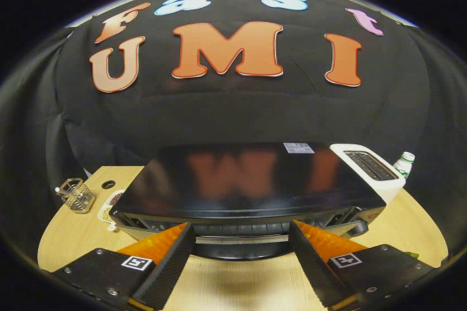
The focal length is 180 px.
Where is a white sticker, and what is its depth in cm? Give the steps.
Pixel: (298, 147)
Edges: (284, 147), (312, 148)
Apparent size = √((312 − 284)² + (148 − 147)²) = 28 px
Real size ≈ 6.1 cm
Depth = focal length × real size ÷ apparent size = 180 × 6.1 ÷ 28 = 39.2 cm
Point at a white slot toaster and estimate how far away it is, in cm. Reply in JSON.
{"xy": [370, 169], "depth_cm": 36.4}
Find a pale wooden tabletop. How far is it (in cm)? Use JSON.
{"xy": [237, 290], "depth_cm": 25.1}
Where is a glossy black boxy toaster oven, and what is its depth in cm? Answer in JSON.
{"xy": [248, 184], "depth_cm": 25.6}
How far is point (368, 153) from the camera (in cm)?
42.0
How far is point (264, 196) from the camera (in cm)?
23.2
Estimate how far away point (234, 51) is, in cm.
49.2
